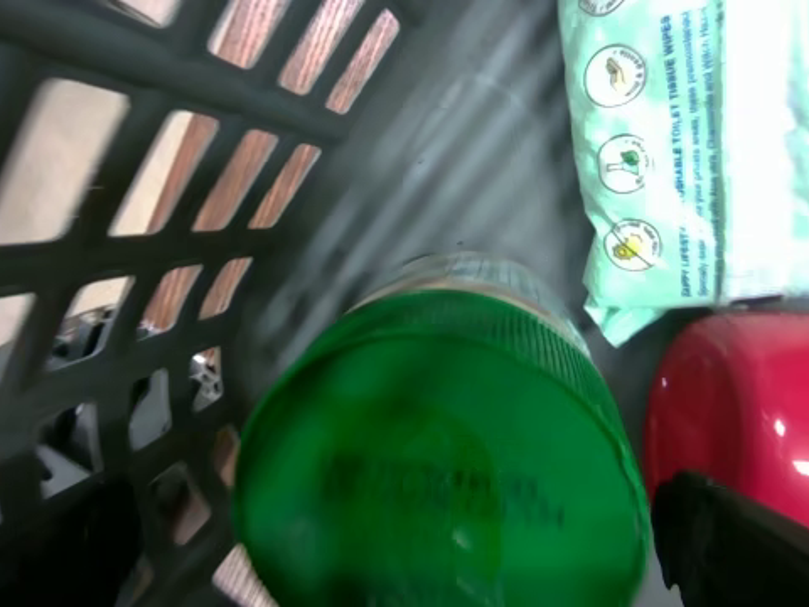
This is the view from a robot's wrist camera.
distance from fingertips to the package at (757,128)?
The fingertips are 9.4 centimeters from the package at (757,128).
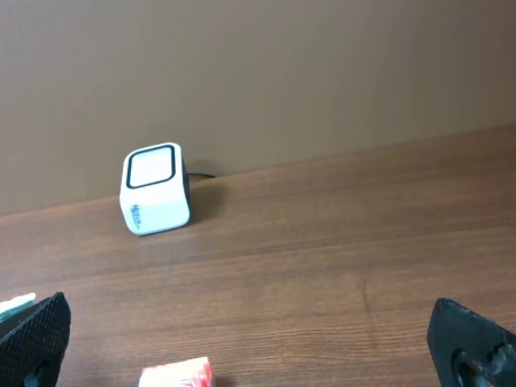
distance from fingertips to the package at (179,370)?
The fingertips are 21.6 centimeters from the package at (179,370).
